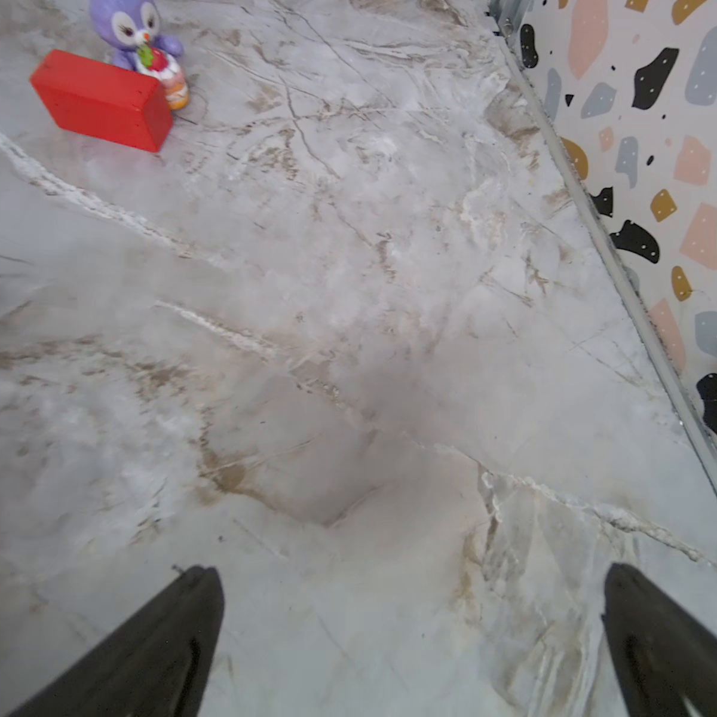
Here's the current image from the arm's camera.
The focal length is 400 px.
If the hand keeps moving straight where it points, how far until the fingertips are level with the red block at pixel (x=108, y=103)? -> 19.7 cm
Tell me how far the end effector's fingertips are from the purple bunny figurine at pixel (x=128, y=28). -> 31.4 cm
Sideways adjustment for the red block at pixel (x=108, y=103)? -> Left: 17.3 cm
